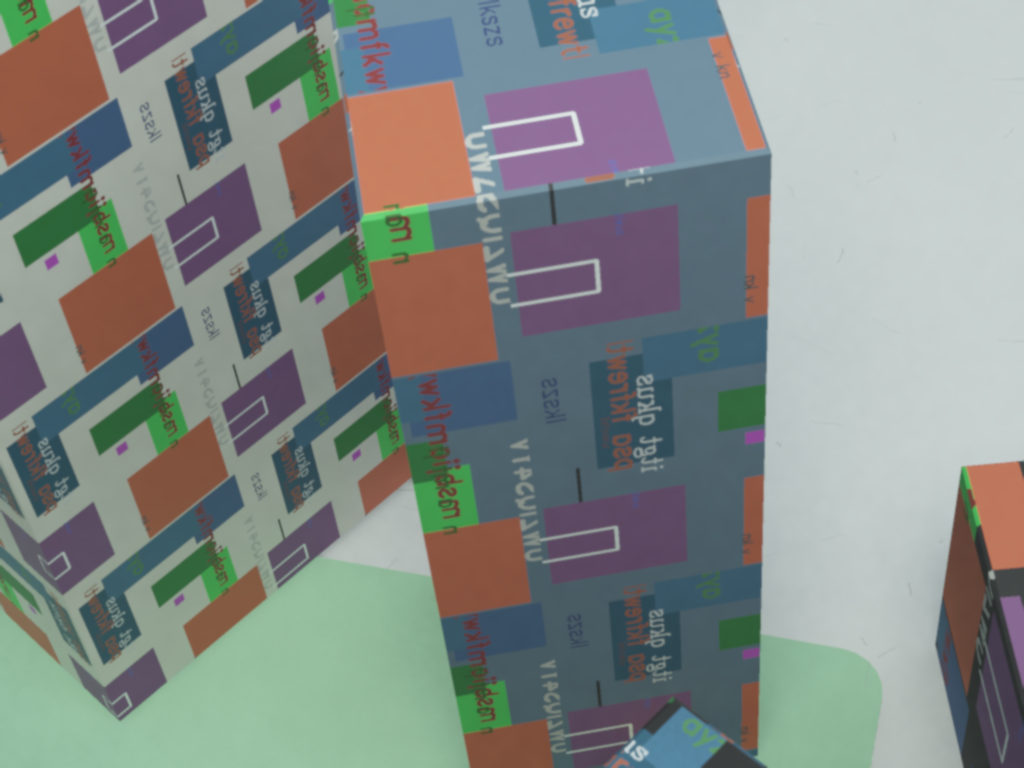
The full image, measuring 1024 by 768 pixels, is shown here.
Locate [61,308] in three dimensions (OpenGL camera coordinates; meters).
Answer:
(-0.090, 0.015, -0.390)

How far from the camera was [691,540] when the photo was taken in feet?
1.27

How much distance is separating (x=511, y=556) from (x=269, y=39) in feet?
0.38

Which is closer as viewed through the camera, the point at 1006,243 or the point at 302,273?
the point at 302,273

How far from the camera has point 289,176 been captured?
0.42m

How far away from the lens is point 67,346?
0.40 meters

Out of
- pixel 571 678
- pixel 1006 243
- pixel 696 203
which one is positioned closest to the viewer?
pixel 696 203

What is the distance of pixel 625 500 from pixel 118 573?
5.32 inches

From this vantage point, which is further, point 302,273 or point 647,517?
point 302,273

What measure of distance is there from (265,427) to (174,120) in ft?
0.32

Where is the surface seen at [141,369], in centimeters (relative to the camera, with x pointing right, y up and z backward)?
(-7.9, 0.3, -41.7)

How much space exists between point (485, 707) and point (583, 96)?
0.510 feet

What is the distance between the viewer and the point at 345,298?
18.03 inches

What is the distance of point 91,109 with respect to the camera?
0.37 meters

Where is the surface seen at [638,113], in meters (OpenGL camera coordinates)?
(0.021, 0.044, -0.320)

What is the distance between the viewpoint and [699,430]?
0.36 m

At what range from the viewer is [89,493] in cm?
42.6

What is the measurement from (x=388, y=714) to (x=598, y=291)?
17.8cm

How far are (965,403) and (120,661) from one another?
231 millimetres

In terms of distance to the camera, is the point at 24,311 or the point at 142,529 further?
the point at 142,529

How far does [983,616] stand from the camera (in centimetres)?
41.2

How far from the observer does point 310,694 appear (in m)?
0.48

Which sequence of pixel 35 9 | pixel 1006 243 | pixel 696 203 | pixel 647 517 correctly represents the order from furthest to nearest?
pixel 1006 243 → pixel 647 517 → pixel 35 9 → pixel 696 203
